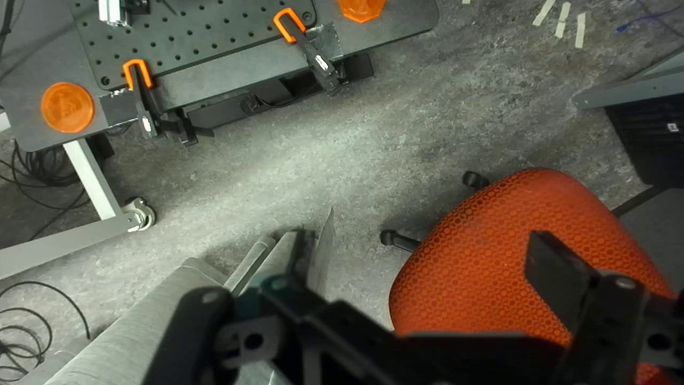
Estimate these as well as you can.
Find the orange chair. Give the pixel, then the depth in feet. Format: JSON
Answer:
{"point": [508, 229], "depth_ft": 2.7}
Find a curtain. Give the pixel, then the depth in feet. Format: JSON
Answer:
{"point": null, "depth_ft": null}
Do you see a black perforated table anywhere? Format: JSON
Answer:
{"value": true}
